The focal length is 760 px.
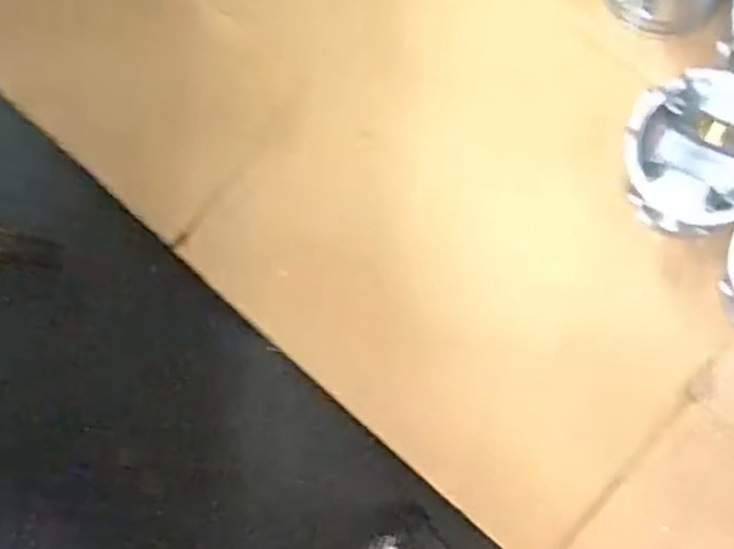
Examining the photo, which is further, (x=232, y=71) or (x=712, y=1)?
(x=232, y=71)

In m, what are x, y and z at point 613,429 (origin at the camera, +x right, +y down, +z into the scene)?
(0.213, 0.134, 0.622)

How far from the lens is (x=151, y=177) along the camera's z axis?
0.783 meters

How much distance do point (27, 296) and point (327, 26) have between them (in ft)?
1.708

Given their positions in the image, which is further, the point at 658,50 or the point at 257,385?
the point at 257,385

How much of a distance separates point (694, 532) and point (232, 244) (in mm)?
480

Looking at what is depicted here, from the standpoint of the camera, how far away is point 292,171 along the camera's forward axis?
2.355 feet

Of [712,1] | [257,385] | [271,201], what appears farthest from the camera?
[257,385]

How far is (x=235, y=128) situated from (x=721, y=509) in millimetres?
547

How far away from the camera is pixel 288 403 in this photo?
0.833m

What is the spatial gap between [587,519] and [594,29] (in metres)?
0.407

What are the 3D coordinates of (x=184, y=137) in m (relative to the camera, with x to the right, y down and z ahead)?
(-0.171, -0.128, 0.777)

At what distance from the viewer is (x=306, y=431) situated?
830 millimetres

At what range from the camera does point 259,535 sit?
2.644 ft

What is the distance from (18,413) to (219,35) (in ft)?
1.750

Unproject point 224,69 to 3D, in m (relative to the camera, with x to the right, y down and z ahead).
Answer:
(-0.126, -0.185, 0.742)

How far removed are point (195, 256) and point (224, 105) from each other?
14.4cm

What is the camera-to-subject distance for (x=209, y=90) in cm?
75.5

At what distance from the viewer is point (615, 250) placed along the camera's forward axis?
2.082ft

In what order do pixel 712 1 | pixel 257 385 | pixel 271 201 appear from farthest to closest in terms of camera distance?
pixel 257 385, pixel 271 201, pixel 712 1

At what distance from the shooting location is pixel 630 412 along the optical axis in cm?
61.8

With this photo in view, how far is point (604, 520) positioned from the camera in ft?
1.985

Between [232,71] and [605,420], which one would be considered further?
[232,71]
